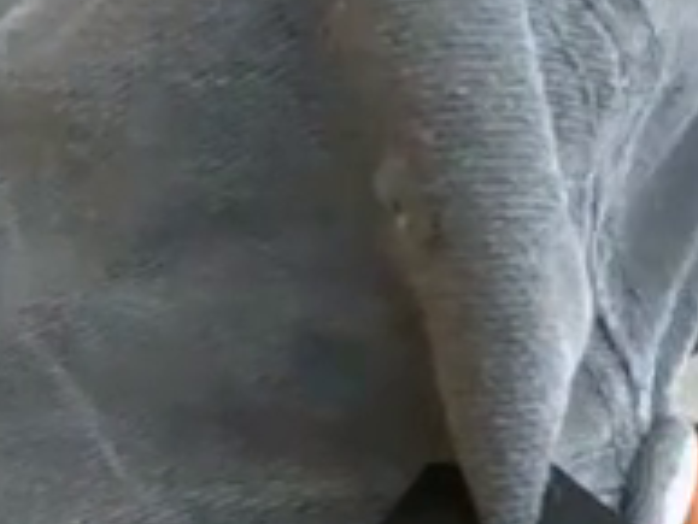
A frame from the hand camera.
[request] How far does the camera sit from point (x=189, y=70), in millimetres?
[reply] ~112 millimetres
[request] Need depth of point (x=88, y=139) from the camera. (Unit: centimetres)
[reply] ~11.8 centimetres
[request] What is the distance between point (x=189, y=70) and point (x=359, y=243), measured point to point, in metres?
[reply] ~0.024 metres
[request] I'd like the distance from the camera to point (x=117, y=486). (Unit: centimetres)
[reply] ~11.5 centimetres
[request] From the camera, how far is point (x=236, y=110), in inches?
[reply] ~4.3 inches
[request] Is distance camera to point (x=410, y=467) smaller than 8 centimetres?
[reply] No
